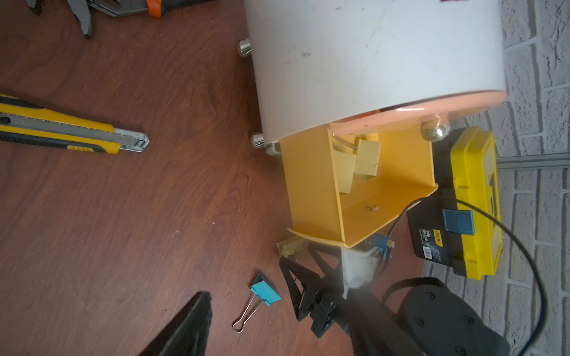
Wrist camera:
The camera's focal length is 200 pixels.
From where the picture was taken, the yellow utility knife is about 178 millimeters away.
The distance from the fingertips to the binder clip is 244 millimeters.
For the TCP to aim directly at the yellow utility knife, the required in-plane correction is 208 millimeters left and 49 millimeters up.
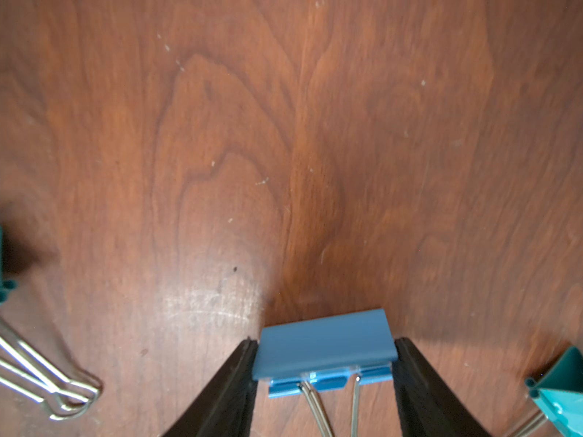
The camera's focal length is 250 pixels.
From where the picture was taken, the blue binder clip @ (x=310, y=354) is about 85 millimeters away.
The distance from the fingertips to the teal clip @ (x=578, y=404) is 98 millimeters.
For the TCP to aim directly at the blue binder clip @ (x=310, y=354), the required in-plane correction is 7 millimeters left and 10 millimeters up.
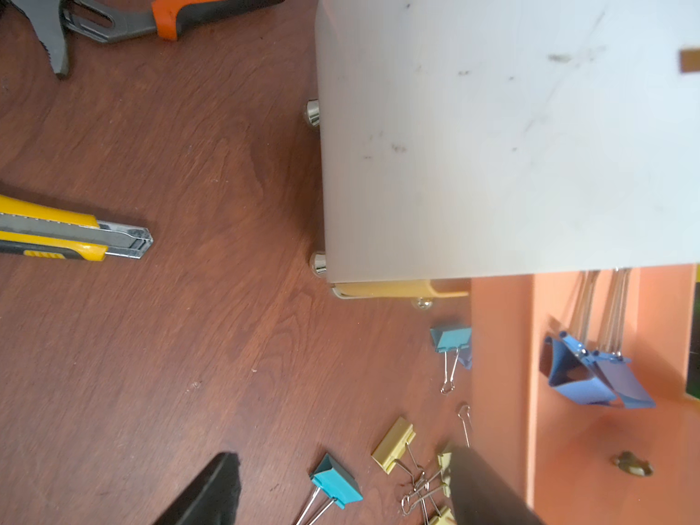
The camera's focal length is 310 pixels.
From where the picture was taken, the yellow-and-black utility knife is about 186 millimeters away.
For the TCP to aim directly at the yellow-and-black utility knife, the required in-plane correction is 185 millimeters left and 30 millimeters up.
